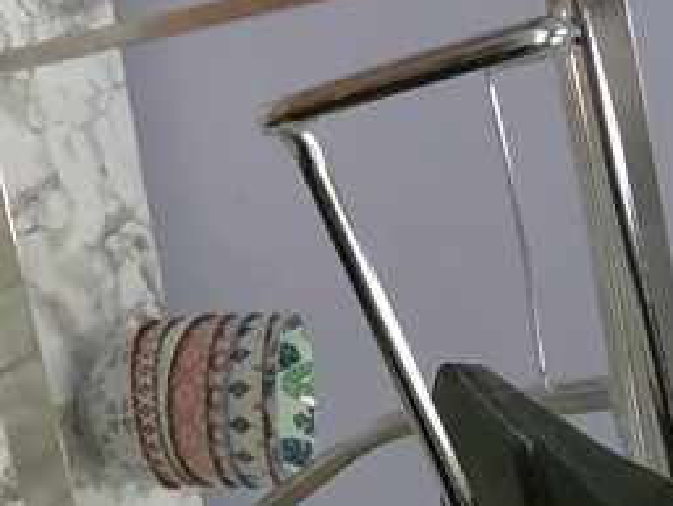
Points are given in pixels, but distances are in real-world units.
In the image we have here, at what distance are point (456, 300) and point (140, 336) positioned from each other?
0.316 metres

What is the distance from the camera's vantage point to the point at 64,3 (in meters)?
0.787

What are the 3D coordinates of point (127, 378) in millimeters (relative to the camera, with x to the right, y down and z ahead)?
(-136, 81, 652)

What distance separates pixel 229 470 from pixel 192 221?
0.327 metres

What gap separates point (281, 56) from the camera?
2.973 feet

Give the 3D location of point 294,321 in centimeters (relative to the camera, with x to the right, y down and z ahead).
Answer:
(-2.9, 4.6, 69.0)

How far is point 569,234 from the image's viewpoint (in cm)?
87.3

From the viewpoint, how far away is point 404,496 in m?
0.901

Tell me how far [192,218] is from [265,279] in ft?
0.282

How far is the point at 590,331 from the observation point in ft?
2.855

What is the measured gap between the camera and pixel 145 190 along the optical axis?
89.0 cm

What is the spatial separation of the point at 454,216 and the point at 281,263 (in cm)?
15.4

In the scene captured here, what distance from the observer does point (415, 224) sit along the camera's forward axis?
2.928ft

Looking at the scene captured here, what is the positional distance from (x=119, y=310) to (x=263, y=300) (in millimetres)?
157

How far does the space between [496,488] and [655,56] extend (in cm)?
79.4

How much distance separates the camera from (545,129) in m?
0.873

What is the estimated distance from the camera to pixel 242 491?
91.6cm

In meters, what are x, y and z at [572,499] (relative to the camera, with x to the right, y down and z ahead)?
(0.021, 0.023, 0.098)
